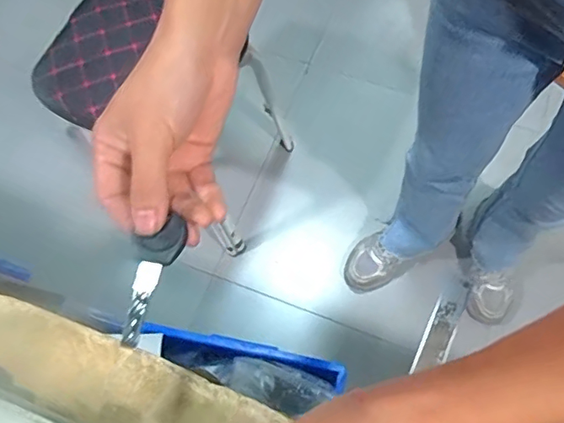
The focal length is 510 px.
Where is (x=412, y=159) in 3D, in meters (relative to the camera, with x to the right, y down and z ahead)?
(0.209, -0.083, 0.801)

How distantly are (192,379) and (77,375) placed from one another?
0.249 ft

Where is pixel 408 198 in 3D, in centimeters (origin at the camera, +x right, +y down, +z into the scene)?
(23.9, -2.5, 94.3)

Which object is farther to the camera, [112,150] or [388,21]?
[388,21]

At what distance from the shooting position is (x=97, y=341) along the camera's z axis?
1.135 ft

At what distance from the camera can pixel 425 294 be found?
3.550ft

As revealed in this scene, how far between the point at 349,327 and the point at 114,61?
68.5 cm

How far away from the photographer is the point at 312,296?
3.666 ft

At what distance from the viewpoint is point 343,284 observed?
3.681 feet

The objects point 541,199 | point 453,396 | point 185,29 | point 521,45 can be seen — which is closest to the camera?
point 453,396

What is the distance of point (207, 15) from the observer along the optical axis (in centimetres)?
27.4

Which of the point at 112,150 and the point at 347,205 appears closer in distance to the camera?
the point at 112,150

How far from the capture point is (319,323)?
1.085 m

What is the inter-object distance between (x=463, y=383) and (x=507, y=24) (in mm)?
370

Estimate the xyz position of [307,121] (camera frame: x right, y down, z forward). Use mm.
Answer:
(67, -236, 1329)

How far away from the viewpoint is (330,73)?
1.374 metres

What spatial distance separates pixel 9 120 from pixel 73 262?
0.595 meters

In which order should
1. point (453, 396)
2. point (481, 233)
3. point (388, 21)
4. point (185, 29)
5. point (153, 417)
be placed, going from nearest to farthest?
point (453, 396)
point (185, 29)
point (153, 417)
point (481, 233)
point (388, 21)

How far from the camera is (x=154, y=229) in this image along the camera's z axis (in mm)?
274

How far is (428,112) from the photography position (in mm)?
622

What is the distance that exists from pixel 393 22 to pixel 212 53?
1.280 metres

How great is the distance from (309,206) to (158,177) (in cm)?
92.3

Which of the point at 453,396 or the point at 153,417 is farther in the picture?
the point at 153,417
